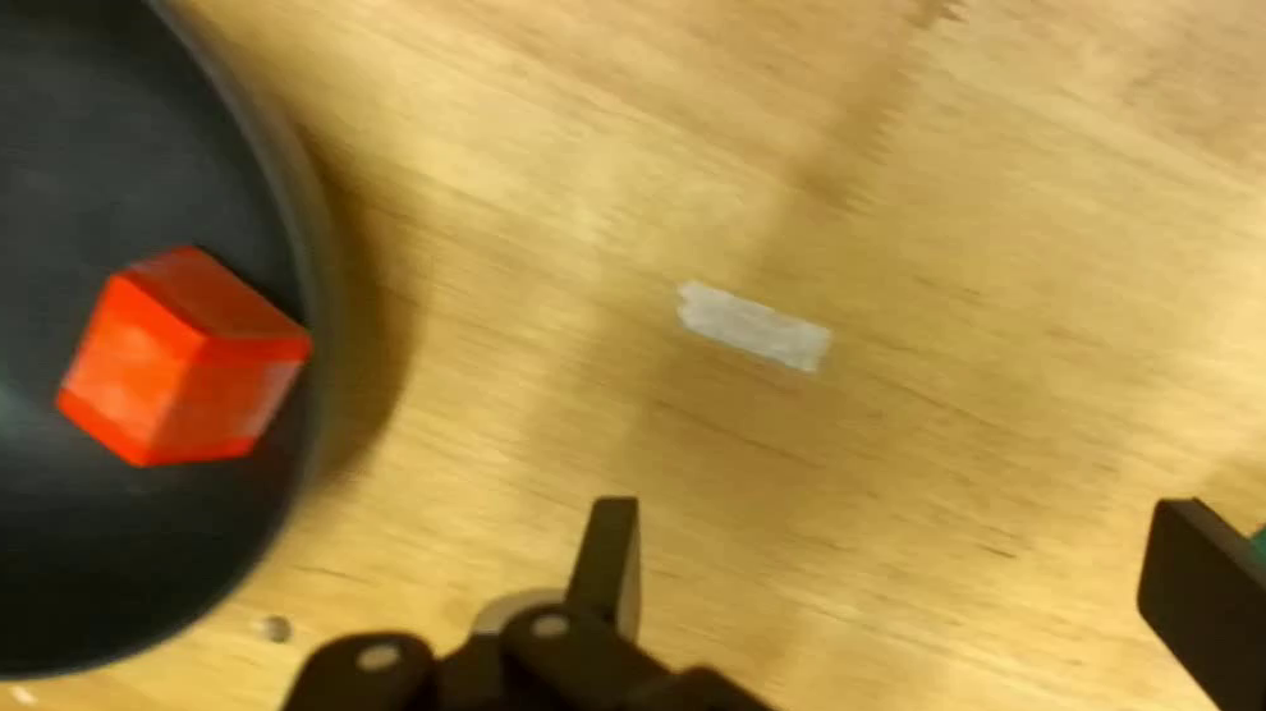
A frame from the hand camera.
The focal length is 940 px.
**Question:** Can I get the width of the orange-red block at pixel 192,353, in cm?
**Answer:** 4.8 cm

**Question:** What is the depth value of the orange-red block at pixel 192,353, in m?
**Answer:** 0.210 m

